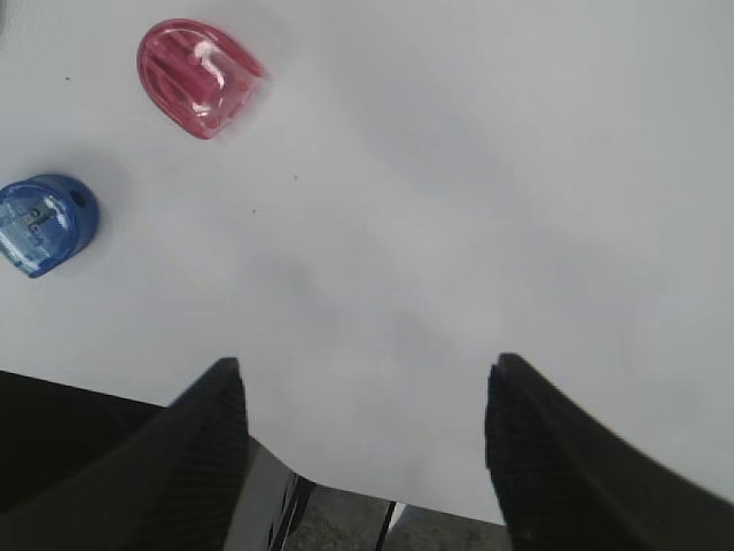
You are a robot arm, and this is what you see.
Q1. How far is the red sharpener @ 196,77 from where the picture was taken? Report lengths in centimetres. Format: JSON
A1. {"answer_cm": 21.2}

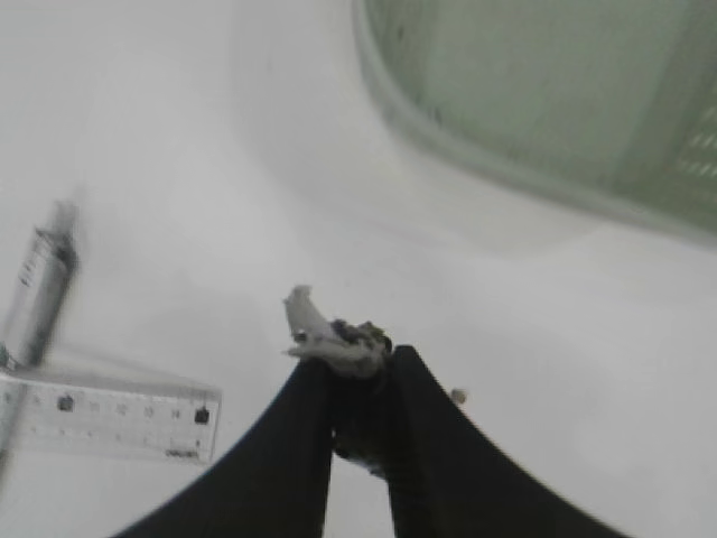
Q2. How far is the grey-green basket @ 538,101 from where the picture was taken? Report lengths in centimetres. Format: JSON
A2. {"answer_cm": 21.3}

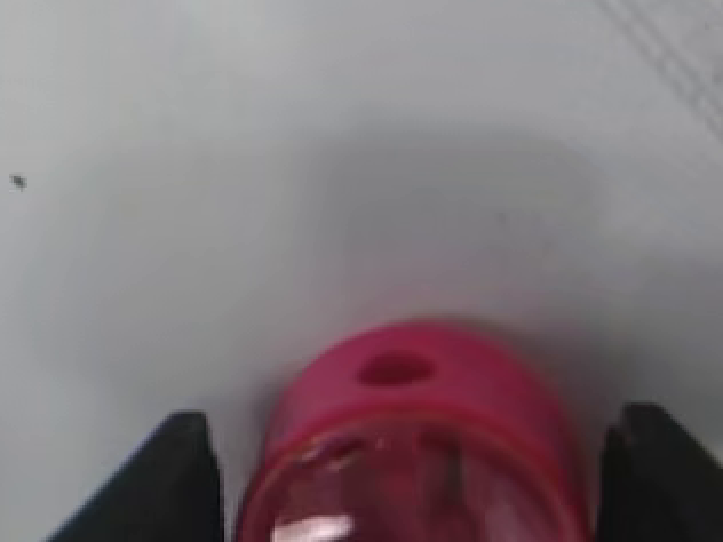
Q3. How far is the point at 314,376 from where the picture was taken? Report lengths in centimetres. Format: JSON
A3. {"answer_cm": 11.6}

